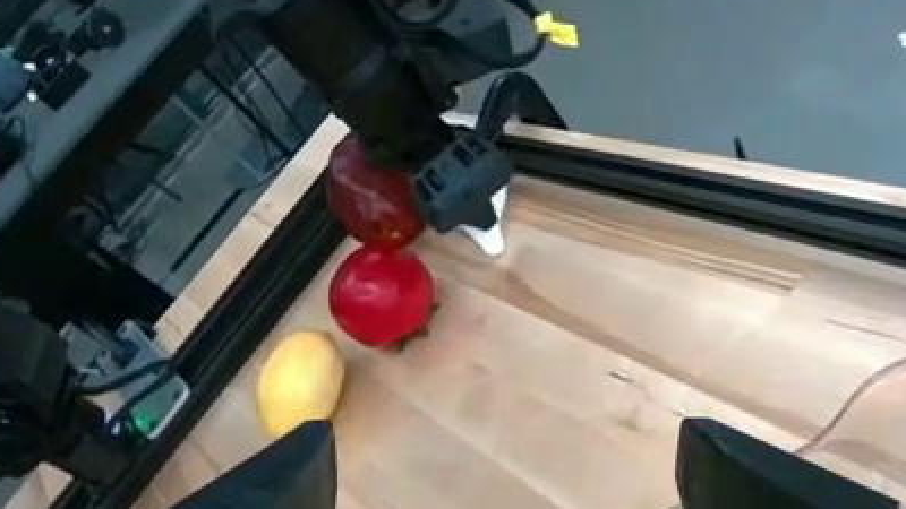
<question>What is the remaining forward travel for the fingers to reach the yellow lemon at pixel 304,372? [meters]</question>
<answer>0.353 meters.</answer>
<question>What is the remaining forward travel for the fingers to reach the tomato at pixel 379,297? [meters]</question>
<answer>0.366 meters.</answer>
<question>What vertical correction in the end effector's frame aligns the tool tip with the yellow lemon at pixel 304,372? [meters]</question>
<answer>Down by 0.144 meters.</answer>
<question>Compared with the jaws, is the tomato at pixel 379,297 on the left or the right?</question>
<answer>Left.</answer>
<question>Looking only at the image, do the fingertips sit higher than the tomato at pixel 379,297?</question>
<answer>No.</answer>
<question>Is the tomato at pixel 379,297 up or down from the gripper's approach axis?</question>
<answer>Down.</answer>
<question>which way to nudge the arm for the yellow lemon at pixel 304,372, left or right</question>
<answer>Left.</answer>
